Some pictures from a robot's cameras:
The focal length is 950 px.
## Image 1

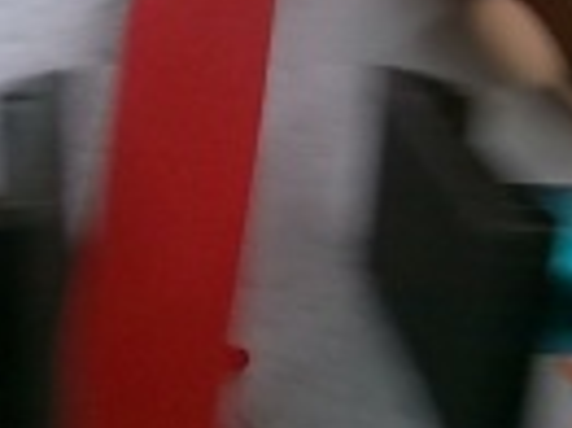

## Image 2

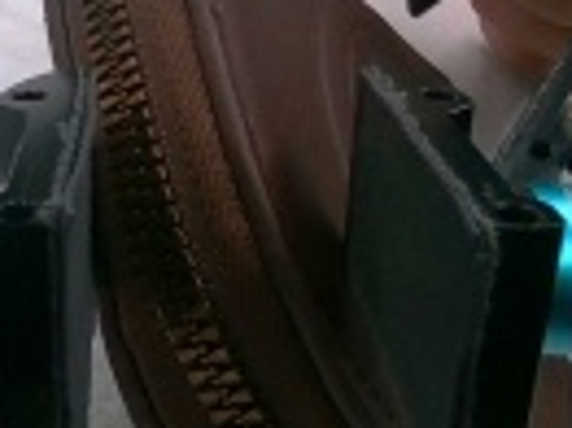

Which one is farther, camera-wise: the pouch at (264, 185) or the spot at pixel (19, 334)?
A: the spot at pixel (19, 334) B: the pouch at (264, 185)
B
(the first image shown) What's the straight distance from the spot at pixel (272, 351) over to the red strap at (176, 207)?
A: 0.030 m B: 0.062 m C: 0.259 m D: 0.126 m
A
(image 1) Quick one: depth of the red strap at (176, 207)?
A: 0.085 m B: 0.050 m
A
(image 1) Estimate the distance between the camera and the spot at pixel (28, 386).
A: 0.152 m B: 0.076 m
B
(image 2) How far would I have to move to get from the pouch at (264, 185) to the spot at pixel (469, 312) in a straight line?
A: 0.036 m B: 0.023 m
A
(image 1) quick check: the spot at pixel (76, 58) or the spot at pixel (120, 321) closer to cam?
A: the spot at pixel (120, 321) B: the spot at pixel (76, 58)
A
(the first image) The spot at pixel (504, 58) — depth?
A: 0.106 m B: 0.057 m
A
